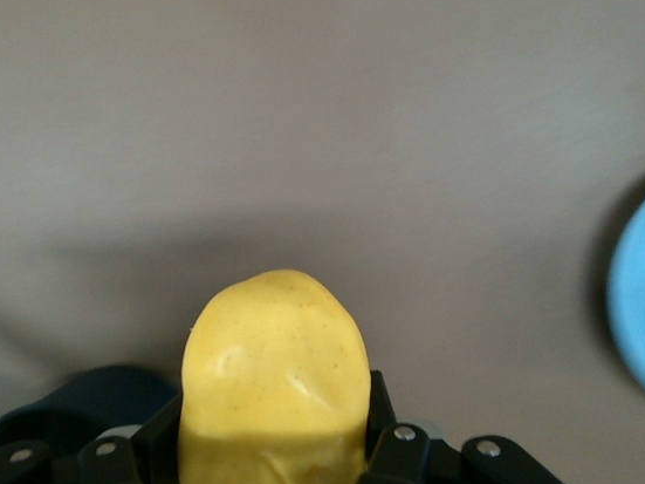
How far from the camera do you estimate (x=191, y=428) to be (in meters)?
0.121

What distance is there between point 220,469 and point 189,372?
0.026 m

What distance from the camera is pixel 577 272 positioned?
32.4 cm

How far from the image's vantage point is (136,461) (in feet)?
0.351

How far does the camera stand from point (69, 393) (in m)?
0.331

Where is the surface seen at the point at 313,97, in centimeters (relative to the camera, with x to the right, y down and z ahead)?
(-0.7, -10.7, 33.2)

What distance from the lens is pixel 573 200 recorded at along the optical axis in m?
0.319

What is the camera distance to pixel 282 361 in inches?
4.74

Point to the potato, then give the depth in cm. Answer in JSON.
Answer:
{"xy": [275, 390], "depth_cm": 11.8}

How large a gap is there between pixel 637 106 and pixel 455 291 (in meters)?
0.176

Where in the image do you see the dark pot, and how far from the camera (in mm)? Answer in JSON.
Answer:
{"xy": [77, 408], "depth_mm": 308}

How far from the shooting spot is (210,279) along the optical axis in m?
0.358

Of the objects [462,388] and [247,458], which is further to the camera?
[462,388]

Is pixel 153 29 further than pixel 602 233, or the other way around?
pixel 153 29

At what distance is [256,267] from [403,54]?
0.191 m

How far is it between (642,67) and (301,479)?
34.0cm

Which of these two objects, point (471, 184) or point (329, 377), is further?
point (471, 184)

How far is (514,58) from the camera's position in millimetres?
312

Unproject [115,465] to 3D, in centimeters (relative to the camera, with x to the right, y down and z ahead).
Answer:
(-4.8, 5.1, 10.4)
